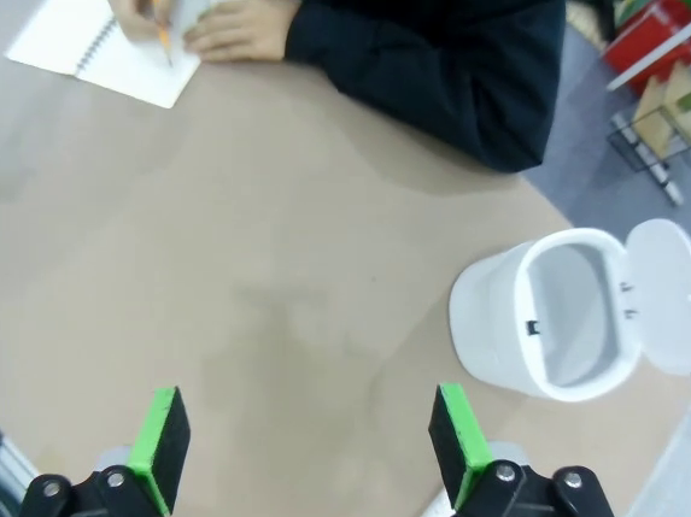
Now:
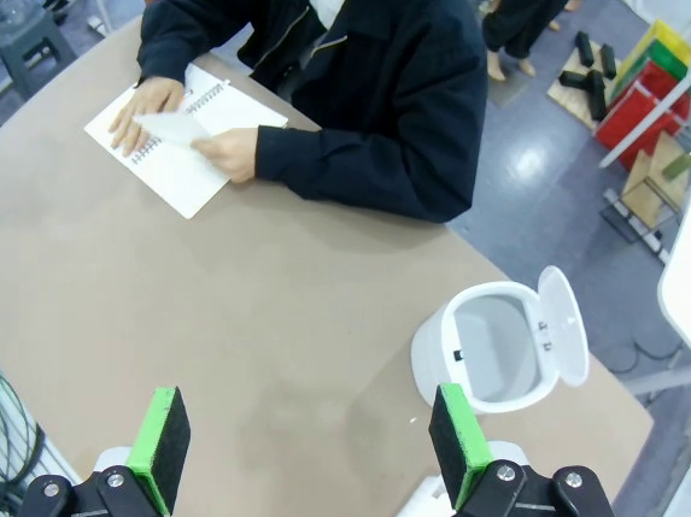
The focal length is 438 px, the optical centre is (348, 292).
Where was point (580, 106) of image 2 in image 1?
[589, 24]
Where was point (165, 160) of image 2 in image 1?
[125, 63]
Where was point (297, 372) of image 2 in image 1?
[305, 336]
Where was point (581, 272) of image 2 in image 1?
[587, 199]
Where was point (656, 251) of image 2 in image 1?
[662, 182]
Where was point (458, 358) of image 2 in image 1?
[533, 331]
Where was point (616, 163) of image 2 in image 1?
[625, 87]
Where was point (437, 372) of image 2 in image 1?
[498, 345]
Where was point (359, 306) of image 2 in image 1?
[385, 247]
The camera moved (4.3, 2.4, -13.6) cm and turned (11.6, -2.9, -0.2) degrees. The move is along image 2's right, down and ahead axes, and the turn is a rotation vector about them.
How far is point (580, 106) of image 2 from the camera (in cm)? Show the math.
Same point in image 1: (589, 24)
Lens distortion: too large to triangulate
Depth by eye ≈ 185.9 cm
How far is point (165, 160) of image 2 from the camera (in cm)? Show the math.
Same point in image 1: (125, 63)
Lens distortion: too large to triangulate
Depth by eye ≈ 59.2 cm
